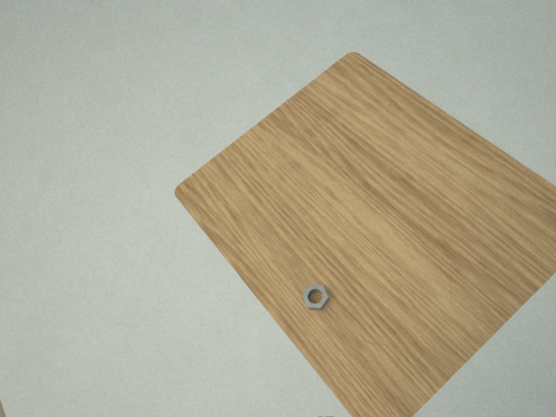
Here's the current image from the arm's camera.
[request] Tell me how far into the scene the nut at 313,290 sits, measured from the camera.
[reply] 36.1 cm
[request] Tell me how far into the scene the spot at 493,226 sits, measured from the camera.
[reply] 35.6 cm
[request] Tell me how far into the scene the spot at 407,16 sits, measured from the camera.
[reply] 48.9 cm
